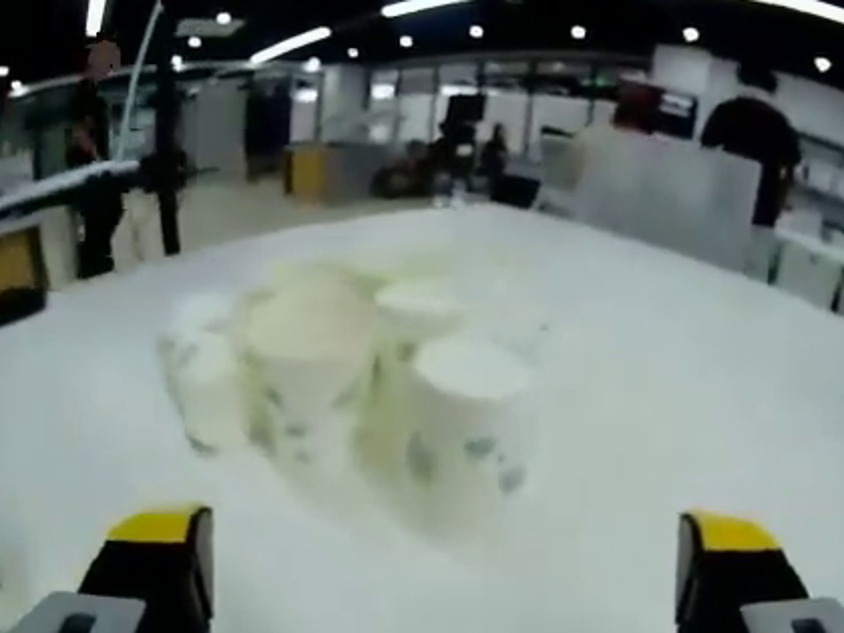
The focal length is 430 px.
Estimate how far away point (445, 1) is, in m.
3.42
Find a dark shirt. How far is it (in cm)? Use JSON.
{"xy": [746, 129], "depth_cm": 146.8}
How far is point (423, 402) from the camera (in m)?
0.17
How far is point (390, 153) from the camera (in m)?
5.27
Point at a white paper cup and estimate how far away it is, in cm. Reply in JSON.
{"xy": [469, 427], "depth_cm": 15.9}
